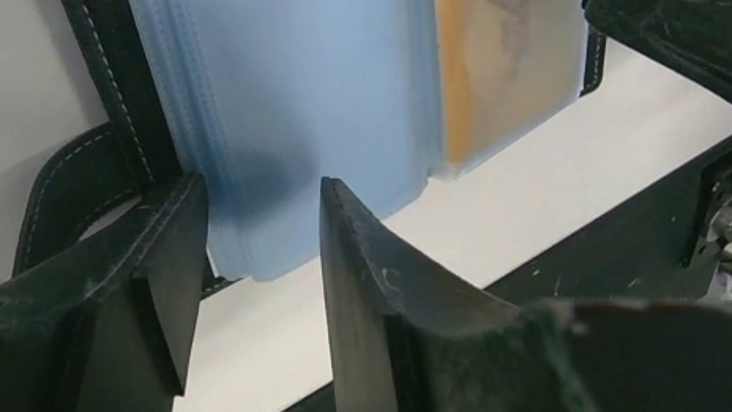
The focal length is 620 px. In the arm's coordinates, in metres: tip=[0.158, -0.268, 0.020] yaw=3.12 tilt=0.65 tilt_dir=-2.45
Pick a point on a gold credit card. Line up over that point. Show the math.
Gold credit card: pixel (508, 0)
Spot straight below the gripper: (251, 175)
Offset right in the image ~ 0.080 m
Offset up in the image ~ 0.033 m
Image right, in the arm's axes = (cos(yaw), sin(yaw)) = (cos(3.12), sin(3.12)) = (-1.000, 0.022)
Image up, in the arm's axes = (-sin(yaw), cos(yaw)) = (-0.022, -1.000)
Move = offset right * image right + offset up * image up = 0.080 * (-1.000, 0.022) + 0.033 * (-0.022, -1.000) = (-0.081, -0.031) m
Goal = tip + move = (0.158, -0.268) + (-0.081, -0.031) = (0.077, -0.299) m
Length of the move = sqrt((-0.081)**2 + (-0.031)**2) = 0.087 m
Lined up to begin with (within 0.02 m)? 0.087 >= 0.02, so no
